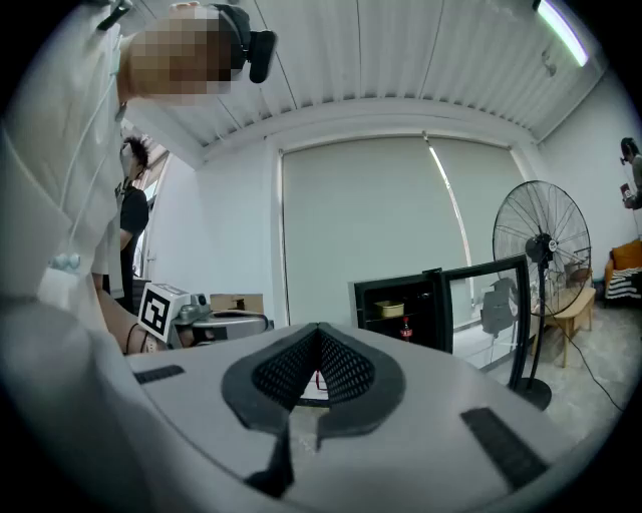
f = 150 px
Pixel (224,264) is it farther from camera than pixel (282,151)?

no

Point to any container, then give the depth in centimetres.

(390,309), 64 centimetres

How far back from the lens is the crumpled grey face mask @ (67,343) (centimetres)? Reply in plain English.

I can't answer that: there isn't a crumpled grey face mask in the photo.

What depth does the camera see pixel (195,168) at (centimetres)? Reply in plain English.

Approximately 162 centimetres.

